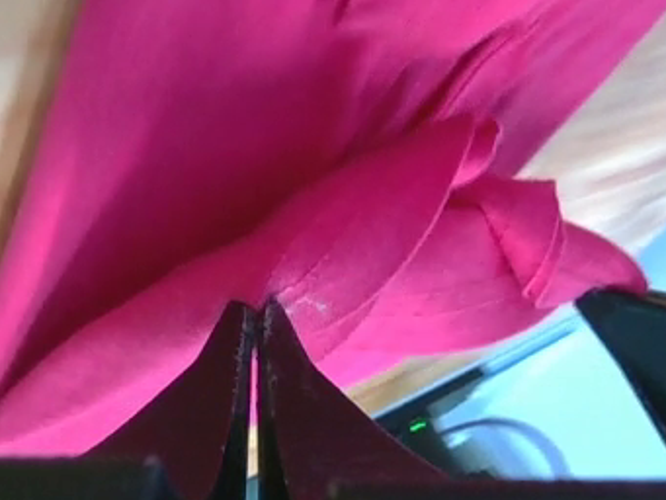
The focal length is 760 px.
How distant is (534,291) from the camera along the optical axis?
262 mm

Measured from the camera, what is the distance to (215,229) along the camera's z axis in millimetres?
220

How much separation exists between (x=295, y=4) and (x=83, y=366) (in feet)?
0.361

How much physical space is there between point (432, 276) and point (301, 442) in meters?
0.168

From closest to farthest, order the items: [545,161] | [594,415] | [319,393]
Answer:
1. [319,393]
2. [545,161]
3. [594,415]

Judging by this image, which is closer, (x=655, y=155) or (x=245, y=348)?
(x=245, y=348)

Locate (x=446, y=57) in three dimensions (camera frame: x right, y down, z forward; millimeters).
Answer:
(32, -55, 218)

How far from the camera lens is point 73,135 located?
0.158 metres

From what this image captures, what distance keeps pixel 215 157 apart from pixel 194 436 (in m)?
0.124

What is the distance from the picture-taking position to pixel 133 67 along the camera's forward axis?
0.153 meters

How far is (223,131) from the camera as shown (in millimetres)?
189

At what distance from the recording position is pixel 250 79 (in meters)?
0.178

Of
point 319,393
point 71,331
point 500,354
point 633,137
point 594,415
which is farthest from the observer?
point 594,415

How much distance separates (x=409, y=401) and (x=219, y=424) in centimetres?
58.7

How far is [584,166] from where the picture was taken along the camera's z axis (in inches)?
16.24

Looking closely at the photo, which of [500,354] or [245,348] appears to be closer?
[245,348]

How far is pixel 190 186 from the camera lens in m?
0.199

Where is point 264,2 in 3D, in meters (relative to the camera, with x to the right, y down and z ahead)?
(-0.015, -0.053, 0.160)

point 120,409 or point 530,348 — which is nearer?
point 120,409

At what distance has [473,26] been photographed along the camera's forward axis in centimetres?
21.2

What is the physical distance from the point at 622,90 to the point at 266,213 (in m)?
0.203

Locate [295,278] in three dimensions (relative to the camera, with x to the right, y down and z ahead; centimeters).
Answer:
(-0.9, 0.7, 18.4)

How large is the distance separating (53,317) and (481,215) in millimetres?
135
